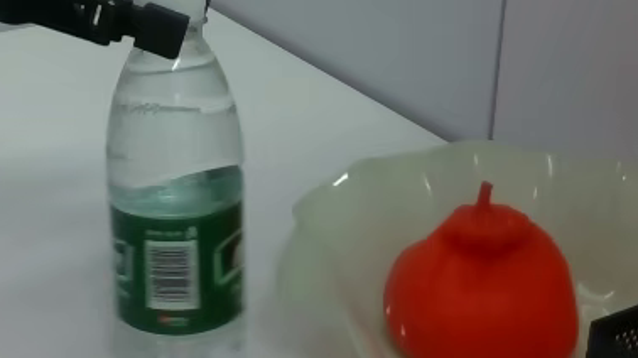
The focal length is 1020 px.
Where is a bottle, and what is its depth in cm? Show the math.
Location: (174, 152)
Endpoints: (108, 181), (242, 181)
Apparent size = 242 - 108 = 134 px
True size ≈ 5.8 cm
Depth = focal length * true size / apparent size = 1020 * 5.8 / 134 = 44.1 cm
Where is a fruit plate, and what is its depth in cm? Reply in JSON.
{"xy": [635, 238], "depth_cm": 51.5}
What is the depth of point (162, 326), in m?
0.449
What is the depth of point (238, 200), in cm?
45.0
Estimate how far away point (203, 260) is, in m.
0.440
